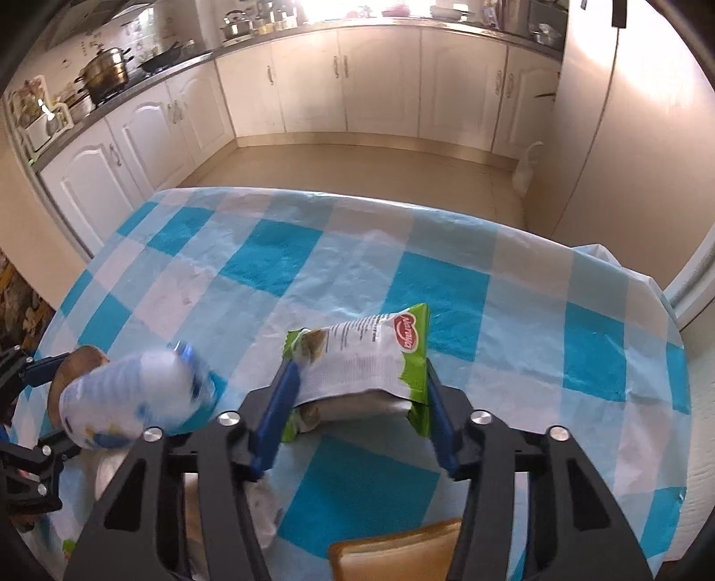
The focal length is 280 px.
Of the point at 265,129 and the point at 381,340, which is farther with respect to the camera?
the point at 265,129

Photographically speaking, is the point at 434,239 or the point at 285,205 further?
the point at 285,205

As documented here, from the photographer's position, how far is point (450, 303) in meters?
0.148

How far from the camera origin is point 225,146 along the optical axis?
4.982 ft

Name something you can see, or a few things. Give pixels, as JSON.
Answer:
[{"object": "tan slab", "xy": [402, 550]}, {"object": "bottle", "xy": [130, 398]}]

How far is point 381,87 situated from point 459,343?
1.477 m

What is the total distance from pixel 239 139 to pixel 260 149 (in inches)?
8.59

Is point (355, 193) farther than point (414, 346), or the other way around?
point (355, 193)

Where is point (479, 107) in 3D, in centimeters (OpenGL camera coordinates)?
(59.8, 95.0, -104.4)

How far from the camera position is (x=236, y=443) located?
66 mm

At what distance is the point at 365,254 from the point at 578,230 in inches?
27.14

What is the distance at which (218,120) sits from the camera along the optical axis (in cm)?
135.3

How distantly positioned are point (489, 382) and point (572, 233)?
0.712 m

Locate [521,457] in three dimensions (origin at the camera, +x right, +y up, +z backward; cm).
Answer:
(4.7, -4.7, -6.0)

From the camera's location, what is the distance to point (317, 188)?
122.5 centimetres

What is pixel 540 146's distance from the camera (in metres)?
0.817

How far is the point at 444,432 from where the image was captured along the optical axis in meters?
0.076

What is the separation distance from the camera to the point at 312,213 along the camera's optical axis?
193 millimetres
